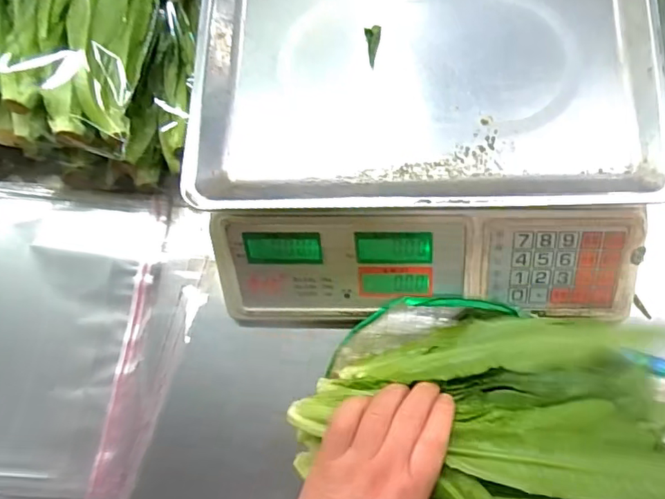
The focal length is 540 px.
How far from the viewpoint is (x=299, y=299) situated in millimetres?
444

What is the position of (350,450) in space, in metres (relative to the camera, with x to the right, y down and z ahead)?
(0.013, 0.129, 0.343)

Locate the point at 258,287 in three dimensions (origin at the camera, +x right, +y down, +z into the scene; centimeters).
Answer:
(-5.6, 3.1, 45.0)

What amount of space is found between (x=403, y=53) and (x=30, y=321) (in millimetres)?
384

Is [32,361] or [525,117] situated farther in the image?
[32,361]

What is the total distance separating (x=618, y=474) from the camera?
0.947ft

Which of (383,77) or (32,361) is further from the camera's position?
(32,361)

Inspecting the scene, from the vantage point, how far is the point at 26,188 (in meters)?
0.56

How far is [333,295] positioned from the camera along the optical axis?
17.49 inches

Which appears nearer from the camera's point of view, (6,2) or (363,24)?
(363,24)

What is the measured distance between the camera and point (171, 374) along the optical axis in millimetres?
475

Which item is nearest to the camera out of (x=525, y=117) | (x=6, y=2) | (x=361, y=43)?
(x=525, y=117)

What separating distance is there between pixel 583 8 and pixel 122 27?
0.36 meters

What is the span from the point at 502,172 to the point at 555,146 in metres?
0.04

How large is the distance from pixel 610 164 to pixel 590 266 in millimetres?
80

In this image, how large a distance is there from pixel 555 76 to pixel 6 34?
1.350 ft

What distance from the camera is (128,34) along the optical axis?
46.4 cm

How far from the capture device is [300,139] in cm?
40.2

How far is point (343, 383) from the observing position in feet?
1.33

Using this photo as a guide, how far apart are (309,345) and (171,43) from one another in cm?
28.5

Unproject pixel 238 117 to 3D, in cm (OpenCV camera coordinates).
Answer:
(-6.5, -9.6, 41.0)

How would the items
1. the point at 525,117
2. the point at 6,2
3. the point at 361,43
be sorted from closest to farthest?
the point at 525,117 → the point at 361,43 → the point at 6,2

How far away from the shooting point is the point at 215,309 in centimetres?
48.3
